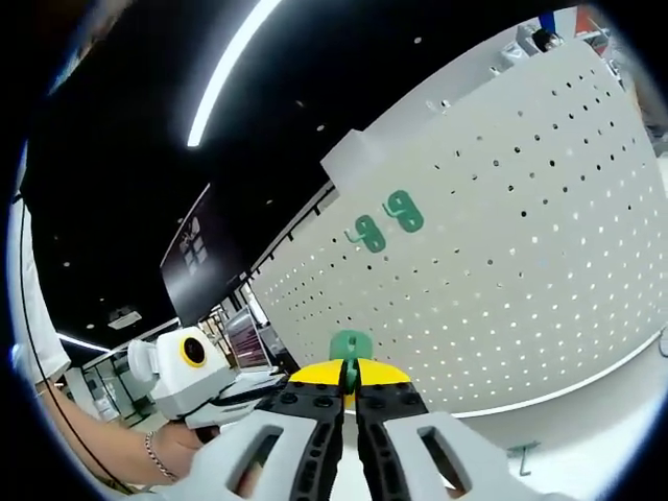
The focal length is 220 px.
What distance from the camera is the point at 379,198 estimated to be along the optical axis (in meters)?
0.230

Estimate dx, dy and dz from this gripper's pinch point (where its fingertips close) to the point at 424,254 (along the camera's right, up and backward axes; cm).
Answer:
(7.0, 5.8, -9.3)

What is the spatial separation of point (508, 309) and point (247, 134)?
9.243 feet

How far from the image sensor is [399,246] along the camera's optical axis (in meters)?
0.235

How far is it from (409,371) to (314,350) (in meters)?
0.195

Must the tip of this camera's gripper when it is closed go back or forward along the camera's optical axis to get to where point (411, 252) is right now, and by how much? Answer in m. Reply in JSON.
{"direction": "forward", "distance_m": 0.100}

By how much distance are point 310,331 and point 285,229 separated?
13.132 ft

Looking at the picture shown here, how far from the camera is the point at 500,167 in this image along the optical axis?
149 mm

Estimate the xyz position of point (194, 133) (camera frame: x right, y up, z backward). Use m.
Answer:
(-1.253, 1.020, -1.290)

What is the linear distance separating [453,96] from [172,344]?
2.826 meters

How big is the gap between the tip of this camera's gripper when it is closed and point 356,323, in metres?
0.184

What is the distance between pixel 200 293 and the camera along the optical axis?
2.297 ft

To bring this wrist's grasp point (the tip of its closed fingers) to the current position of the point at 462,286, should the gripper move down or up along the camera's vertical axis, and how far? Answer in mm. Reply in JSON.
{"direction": "up", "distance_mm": 24}

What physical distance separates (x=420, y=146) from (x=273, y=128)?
2.710 m

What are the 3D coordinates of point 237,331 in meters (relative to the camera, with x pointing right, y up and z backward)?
(-0.450, -0.311, -0.798)

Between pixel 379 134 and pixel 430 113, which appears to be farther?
pixel 379 134

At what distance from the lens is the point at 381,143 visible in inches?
98.55

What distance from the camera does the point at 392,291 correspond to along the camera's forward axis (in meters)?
0.257

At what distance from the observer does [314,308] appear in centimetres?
35.3

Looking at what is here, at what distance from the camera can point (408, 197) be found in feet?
0.695

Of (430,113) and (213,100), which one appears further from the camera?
(430,113)

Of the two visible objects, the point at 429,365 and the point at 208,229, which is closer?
the point at 429,365

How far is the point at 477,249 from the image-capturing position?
18.6 centimetres

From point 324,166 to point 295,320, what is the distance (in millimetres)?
2931

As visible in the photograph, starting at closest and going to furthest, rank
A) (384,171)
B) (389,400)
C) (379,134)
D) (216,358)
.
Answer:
(389,400) < (216,358) < (384,171) < (379,134)

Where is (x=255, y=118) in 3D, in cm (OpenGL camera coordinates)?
(-104.1, 157.9, -201.0)

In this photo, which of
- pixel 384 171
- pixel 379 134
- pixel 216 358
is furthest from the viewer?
pixel 379 134
